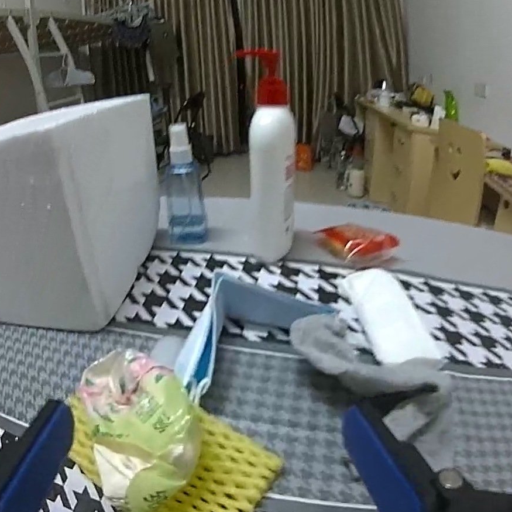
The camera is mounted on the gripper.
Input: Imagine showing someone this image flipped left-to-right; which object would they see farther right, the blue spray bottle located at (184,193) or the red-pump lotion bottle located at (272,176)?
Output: The blue spray bottle.
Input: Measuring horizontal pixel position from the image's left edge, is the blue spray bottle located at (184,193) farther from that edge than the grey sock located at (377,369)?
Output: No.
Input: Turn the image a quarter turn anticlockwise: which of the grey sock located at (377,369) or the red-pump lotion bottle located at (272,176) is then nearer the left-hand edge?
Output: The red-pump lotion bottle.
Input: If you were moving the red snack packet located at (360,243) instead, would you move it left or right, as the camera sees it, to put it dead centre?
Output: Left.
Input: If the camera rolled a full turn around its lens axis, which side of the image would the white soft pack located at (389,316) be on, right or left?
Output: Right.
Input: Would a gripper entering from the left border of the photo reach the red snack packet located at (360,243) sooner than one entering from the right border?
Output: No.
